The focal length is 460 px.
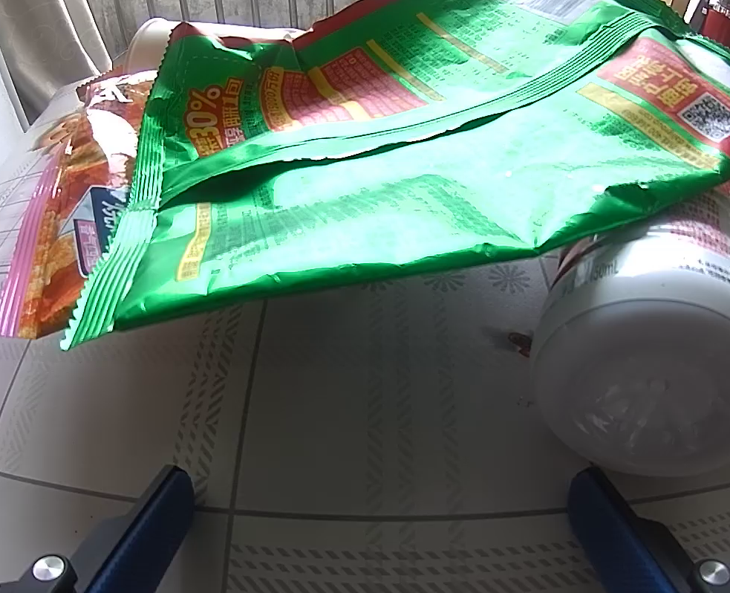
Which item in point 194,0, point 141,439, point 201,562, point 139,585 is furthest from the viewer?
point 194,0

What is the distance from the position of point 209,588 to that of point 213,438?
1.72 inches

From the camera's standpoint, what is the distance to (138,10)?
1.464 meters

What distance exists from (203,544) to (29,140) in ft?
1.150

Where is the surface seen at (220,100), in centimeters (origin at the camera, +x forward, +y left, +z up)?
(15.1, 5.2, 7.2)

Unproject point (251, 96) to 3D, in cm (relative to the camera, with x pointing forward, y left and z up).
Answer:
(15.8, 4.2, 7.6)

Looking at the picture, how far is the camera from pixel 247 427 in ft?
0.407

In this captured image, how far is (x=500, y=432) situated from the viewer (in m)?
0.121

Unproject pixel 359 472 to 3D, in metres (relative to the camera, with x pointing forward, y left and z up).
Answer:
(0.115, 0.001, -0.047)

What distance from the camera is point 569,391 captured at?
96 mm

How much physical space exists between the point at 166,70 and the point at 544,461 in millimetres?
175

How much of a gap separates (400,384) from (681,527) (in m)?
0.097

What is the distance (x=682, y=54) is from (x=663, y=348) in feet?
0.374

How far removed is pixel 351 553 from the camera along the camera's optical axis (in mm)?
100

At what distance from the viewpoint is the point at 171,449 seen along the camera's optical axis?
4.70 inches

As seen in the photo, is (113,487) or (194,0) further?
(194,0)

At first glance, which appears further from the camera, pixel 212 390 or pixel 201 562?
pixel 212 390

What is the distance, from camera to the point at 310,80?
170 mm

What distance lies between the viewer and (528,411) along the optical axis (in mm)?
125

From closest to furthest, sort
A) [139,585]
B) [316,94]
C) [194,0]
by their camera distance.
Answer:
1. [139,585]
2. [316,94]
3. [194,0]

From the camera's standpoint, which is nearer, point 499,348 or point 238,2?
point 499,348

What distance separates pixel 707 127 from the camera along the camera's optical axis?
0.322ft

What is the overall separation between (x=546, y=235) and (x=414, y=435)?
6.6 centimetres
